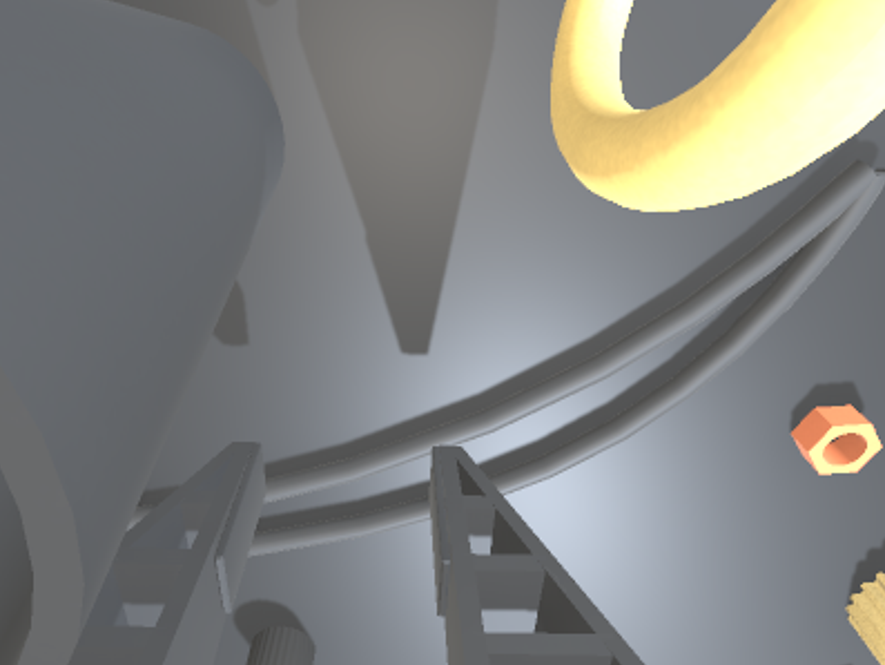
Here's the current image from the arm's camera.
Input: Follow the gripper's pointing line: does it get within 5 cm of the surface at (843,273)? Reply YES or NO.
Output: NO
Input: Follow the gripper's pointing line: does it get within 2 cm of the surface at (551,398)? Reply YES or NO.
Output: NO
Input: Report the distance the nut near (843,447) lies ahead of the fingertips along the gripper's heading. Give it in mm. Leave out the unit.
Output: 21
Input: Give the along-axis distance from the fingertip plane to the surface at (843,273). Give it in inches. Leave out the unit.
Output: 0.9
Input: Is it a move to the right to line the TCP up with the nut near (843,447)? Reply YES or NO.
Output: YES
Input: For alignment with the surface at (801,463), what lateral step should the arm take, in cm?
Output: right: 12.7
